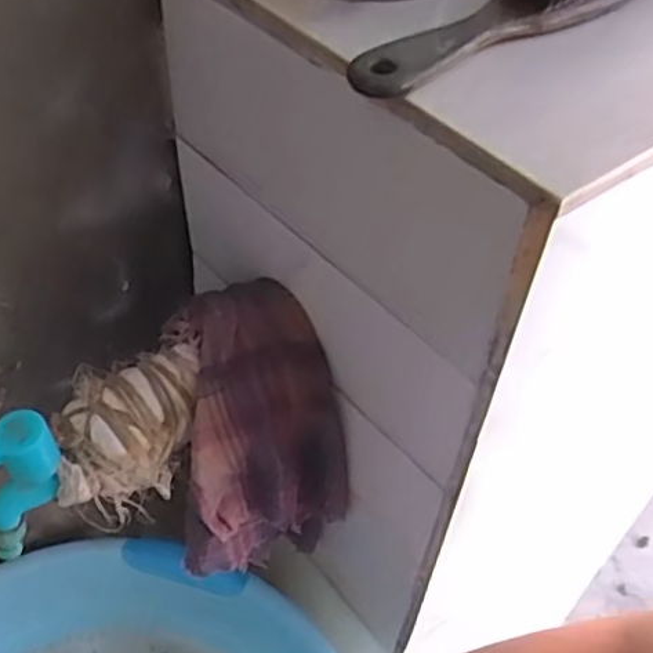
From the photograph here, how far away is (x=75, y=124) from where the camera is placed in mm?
470

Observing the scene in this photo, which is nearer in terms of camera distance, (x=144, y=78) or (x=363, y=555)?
(x=144, y=78)

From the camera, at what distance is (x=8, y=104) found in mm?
438

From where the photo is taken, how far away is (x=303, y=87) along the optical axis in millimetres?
389

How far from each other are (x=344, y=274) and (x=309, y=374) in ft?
0.25

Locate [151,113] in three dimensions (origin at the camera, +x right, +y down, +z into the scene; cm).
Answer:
(-11.0, -13.1, 49.6)

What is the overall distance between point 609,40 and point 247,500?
336 mm

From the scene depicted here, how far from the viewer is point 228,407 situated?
0.46 metres

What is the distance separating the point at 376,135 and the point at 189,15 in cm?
15.1

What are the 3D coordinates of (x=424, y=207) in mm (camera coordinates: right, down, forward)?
(42, -52, 362)

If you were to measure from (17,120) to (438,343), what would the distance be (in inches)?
10.54

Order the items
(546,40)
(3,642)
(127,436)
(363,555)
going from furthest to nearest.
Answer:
(3,642) → (363,555) → (127,436) → (546,40)

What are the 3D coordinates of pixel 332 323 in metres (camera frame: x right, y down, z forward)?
(0.002, -0.001, 0.471)

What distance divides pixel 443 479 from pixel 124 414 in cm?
18.3

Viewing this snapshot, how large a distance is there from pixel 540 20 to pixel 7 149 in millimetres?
295

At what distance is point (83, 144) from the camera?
48.3 cm

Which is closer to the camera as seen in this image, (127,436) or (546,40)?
(546,40)

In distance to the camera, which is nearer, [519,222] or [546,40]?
[519,222]

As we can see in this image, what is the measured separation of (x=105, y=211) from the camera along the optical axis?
531 mm

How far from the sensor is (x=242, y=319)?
0.47 m

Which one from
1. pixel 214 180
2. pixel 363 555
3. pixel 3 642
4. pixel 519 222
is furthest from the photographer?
pixel 3 642

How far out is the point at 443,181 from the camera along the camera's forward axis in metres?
0.34

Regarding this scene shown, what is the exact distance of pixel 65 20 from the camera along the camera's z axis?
425 millimetres
